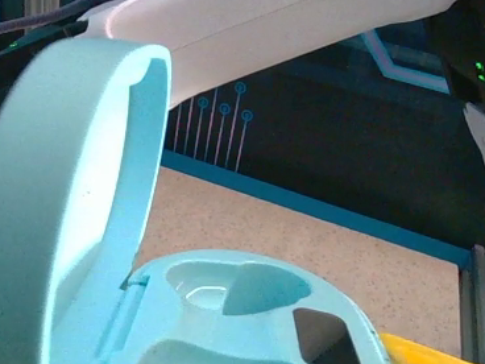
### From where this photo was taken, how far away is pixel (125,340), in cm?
6.5 cm

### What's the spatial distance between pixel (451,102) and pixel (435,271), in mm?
218 mm

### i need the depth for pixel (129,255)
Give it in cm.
8.8 cm

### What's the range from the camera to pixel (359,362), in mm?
68 mm

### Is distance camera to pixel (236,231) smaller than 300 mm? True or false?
false

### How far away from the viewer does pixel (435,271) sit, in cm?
65.3 cm

